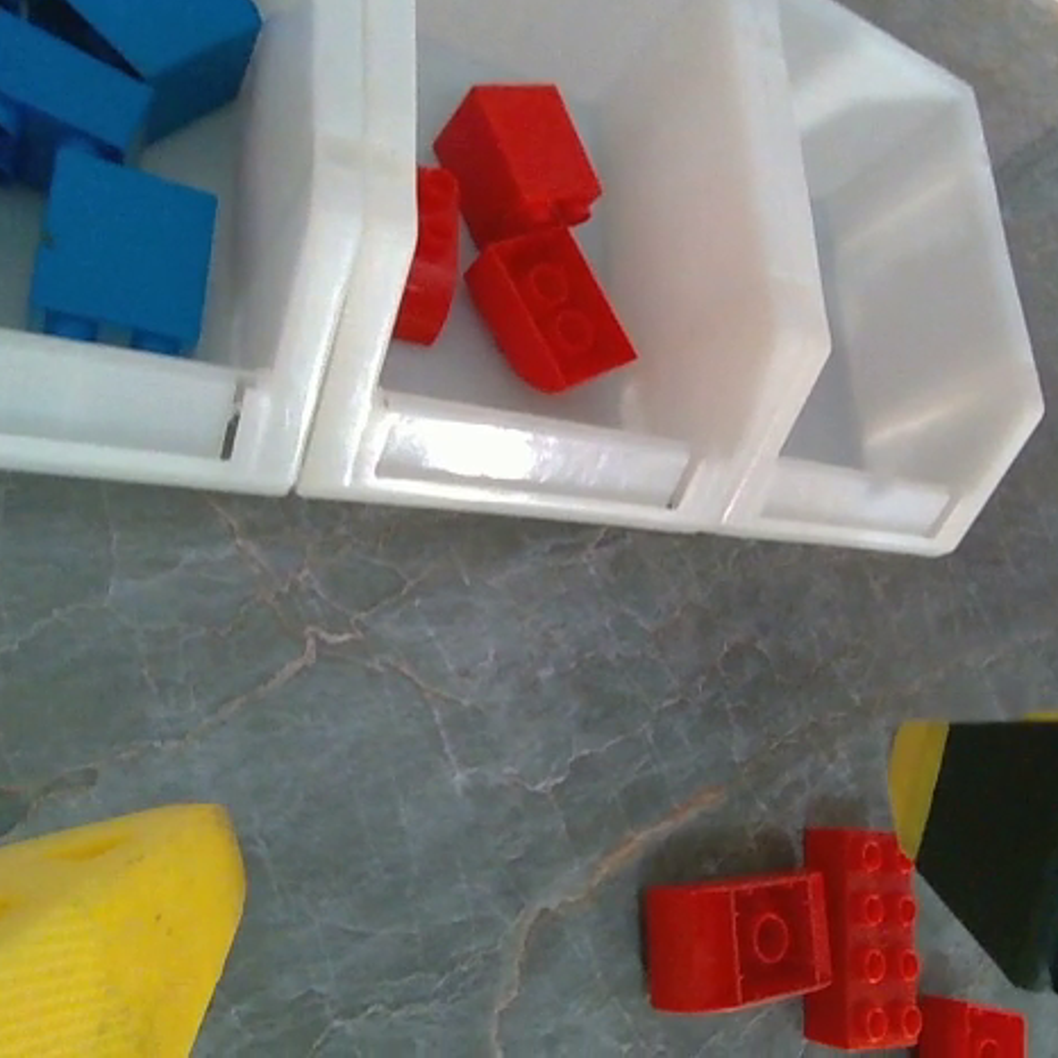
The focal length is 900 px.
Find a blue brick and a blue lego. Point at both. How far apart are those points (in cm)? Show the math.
Blue brick: pixel (37, 94), depth ≈ 19.0 cm
Blue lego: pixel (121, 269), depth ≈ 19.0 cm
Offset across the image ≈ 4.2 cm
Depth offset = 19.0 - 19.0 = 0.0 cm
Straight-line distance = √(offset across the image² + depth offset²) = √(4.2² + 0.0²) = 4.2 cm
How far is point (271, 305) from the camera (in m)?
0.193
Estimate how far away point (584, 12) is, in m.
0.288
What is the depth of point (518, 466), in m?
0.230
